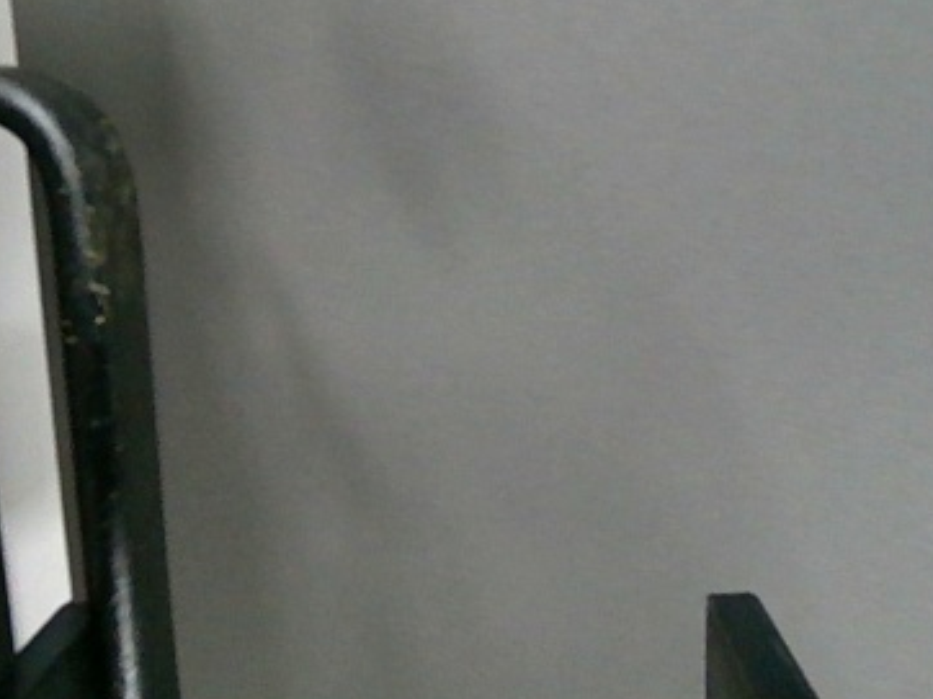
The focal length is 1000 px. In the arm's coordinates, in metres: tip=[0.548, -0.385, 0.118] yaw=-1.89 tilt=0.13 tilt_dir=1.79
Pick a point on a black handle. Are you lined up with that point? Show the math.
Black handle: at (101, 403)
Where the gripper would land: (495, 433)
Error right in the picture ≈ -0.032 m
Error up in the picture ≈ 0.055 m
Picture right, in the arm's axes = (cos(yaw), sin(yaw)) = (cos(-1.89), sin(-1.89)) = (-0.314, -0.949)
Picture up, in the arm's axes = (-sin(yaw), cos(yaw)) = (0.949, -0.314)
Move = error right · picture right + error up · picture up = -0.032 · (-0.314, -0.949) + 0.055 · (0.949, -0.314) = (0.062, 0.013) m
Goal = tip + move = (0.548, -0.385) + (0.062, 0.013) = (0.610, -0.372) m
Length of the move = √(0.062² + 0.013²) = 0.063 m
Lined up (within 0.02 m)? 0.063 ≥ 0.02, so no
